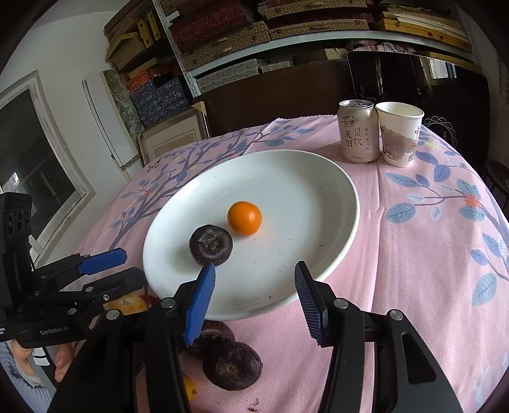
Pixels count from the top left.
**How wide is the small orange at x=244, y=218, so I know how far to open the claw? Tell me briefly.**
Close to 4 cm.

**How far does the camera sit from the white plate at x=317, y=178? Tell me briefly.**
Looks like 24 cm.

**If I drew a straight line from the paper cup at x=399, y=136 to the white plate at x=317, y=178, how long would it be? Tell me briefly.**
Looks like 13 cm.

**What's the camera depth reading for the pink tablecloth at x=414, y=254? Tell me briefly.**
Roughly 14 cm.

**The can at x=356, y=130 and the small orange at x=244, y=218: distance? Tell me briefly.**
20 cm

